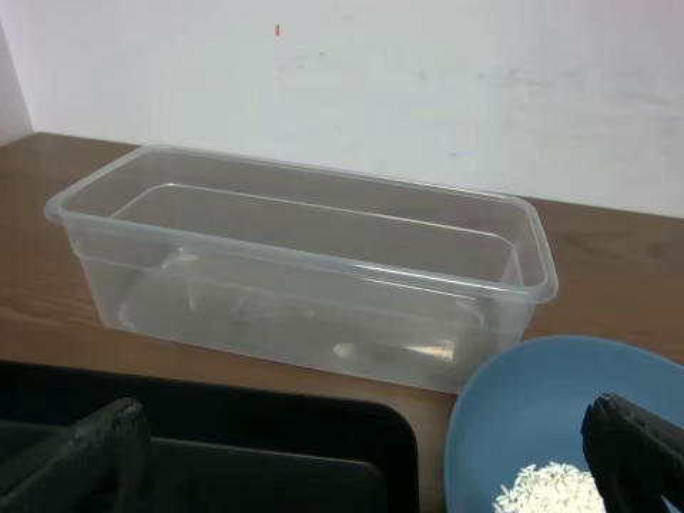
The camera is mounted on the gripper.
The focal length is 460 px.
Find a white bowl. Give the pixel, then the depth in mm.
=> I don't see any white bowl in this image.
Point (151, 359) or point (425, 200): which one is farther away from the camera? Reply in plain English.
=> From the camera's viewpoint, the farther of point (151, 359) and point (425, 200) is point (425, 200).
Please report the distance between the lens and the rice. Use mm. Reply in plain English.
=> From the viewpoint of this photo, the rice is 232 millimetres away.
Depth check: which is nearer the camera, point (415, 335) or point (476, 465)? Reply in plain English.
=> In this photo, of point (415, 335) and point (476, 465), the one closer to the camera is point (476, 465).
